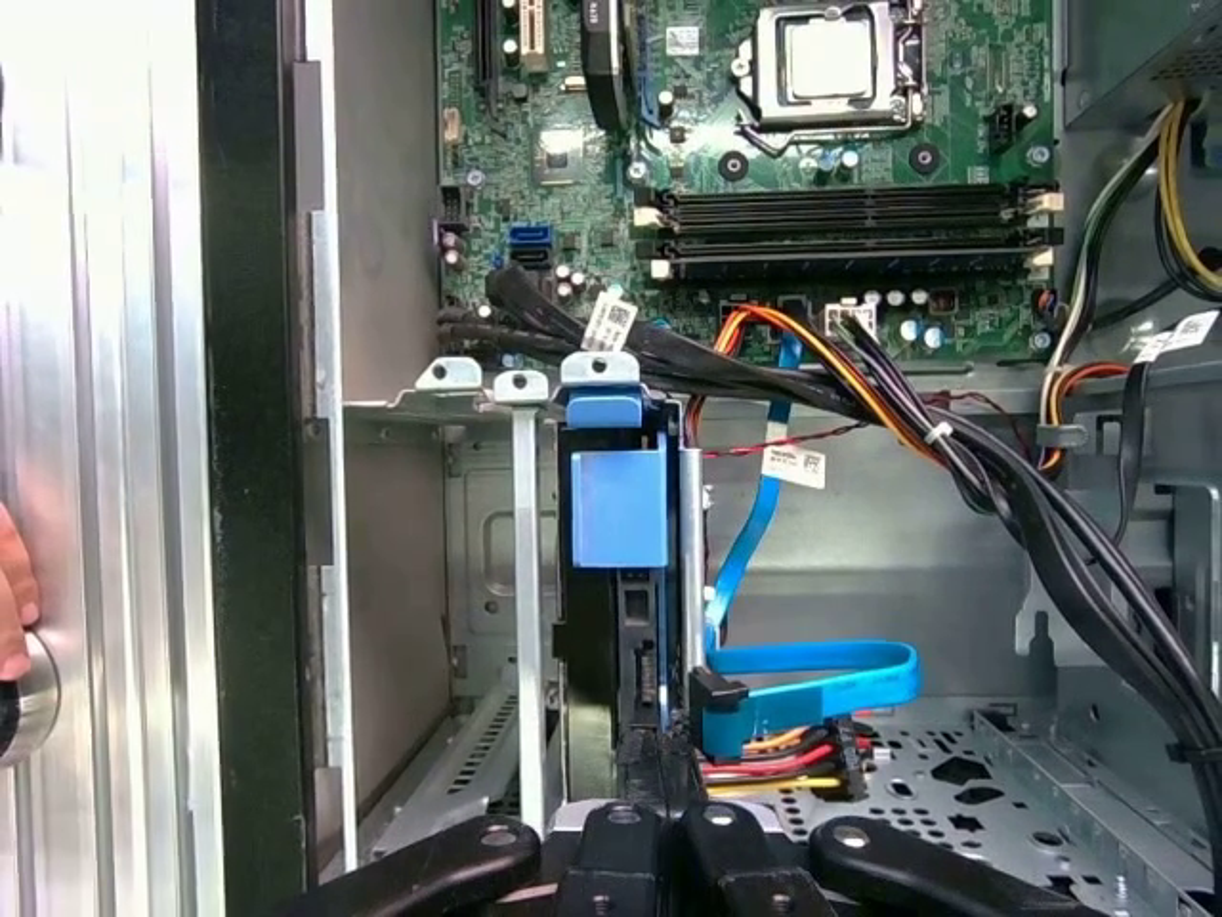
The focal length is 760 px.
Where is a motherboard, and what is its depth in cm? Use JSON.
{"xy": [690, 157], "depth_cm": 30.2}
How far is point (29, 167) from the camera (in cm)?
34.2
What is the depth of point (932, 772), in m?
0.270
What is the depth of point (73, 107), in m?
0.340
